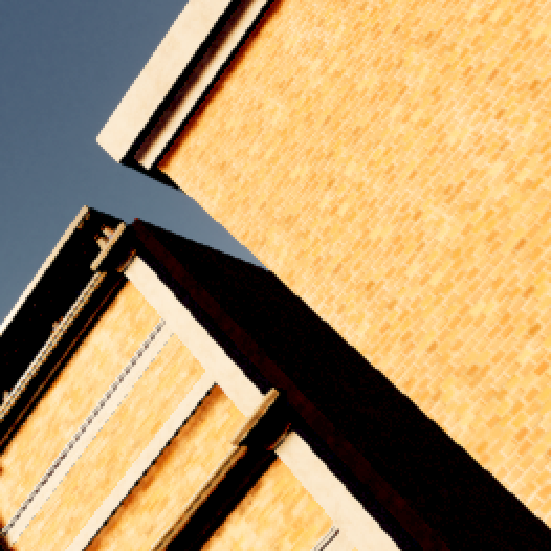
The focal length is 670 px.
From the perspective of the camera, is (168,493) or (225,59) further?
(225,59)

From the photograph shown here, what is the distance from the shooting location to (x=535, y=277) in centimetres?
615

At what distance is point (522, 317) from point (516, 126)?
169 cm

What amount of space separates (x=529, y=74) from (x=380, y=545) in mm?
4303

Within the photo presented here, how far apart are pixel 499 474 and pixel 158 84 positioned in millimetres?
5604

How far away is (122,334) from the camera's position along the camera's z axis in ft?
26.6

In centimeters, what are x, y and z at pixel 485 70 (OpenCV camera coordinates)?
(191, -196, 665)

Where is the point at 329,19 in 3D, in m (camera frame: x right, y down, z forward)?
(0.59, -2.90, 7.56)

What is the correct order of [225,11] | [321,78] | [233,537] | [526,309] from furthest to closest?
[225,11], [321,78], [233,537], [526,309]

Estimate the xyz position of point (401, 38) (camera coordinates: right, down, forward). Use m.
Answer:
(1.26, -2.48, 7.11)

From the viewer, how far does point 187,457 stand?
7357 mm

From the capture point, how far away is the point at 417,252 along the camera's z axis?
21.8 feet

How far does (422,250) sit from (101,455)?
4313 millimetres

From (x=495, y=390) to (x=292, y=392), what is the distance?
6.49 feet

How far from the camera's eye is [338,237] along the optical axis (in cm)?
704

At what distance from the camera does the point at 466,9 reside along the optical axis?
684cm

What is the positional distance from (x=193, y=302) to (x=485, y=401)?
128 inches

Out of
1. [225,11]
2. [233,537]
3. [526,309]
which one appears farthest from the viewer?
[225,11]

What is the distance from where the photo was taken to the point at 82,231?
8404 mm

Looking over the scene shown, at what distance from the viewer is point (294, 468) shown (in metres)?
6.62

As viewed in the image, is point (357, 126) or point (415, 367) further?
point (357, 126)

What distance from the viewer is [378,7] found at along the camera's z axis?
7299 millimetres

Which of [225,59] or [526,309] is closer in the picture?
[526,309]
